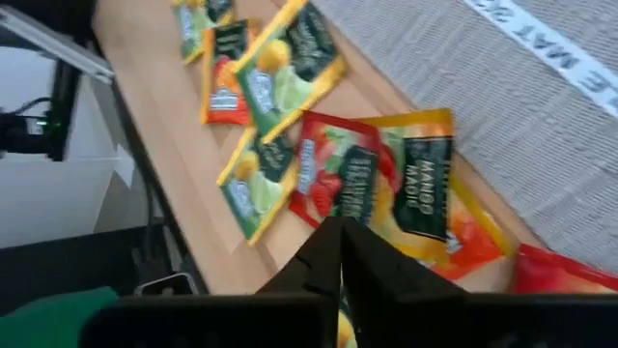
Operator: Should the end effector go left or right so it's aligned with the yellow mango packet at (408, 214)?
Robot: Right.
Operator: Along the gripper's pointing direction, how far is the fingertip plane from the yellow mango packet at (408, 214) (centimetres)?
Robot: 3 centimetres.
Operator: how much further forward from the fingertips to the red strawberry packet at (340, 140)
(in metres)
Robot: 0.08 metres.
